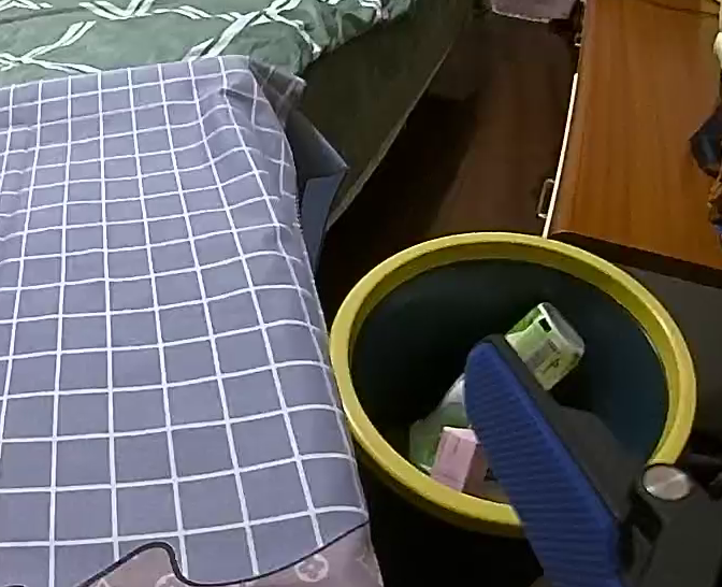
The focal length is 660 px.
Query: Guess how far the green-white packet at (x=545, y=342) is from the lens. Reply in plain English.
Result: The camera is separated from the green-white packet at (x=545, y=342) by 45.4 centimetres.
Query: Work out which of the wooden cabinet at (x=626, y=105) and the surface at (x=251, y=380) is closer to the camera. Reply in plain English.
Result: Of the surface at (x=251, y=380) and the wooden cabinet at (x=626, y=105), the one nearer the lens is the surface at (x=251, y=380).
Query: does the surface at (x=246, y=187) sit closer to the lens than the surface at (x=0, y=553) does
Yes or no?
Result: No.
